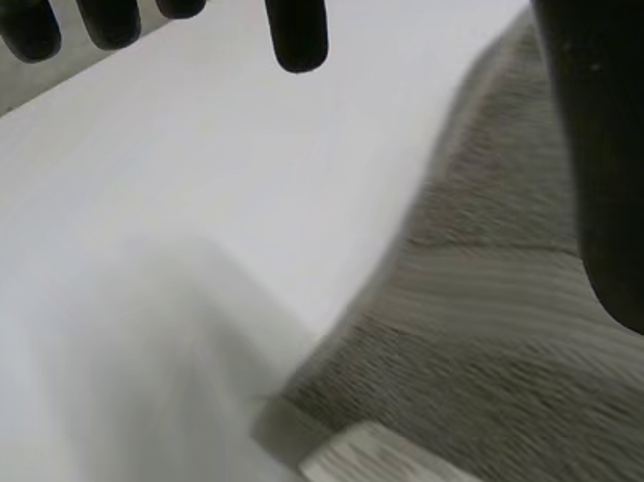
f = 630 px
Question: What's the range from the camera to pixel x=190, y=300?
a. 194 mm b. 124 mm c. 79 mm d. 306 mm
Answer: d

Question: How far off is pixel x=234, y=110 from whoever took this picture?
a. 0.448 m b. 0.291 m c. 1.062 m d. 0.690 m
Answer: a

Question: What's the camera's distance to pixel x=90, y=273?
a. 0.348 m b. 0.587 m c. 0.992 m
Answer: a

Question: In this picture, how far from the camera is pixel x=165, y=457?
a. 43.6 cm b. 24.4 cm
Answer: b

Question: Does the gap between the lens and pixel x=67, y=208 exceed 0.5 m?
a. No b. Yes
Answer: a

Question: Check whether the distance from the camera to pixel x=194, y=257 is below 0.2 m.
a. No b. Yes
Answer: a

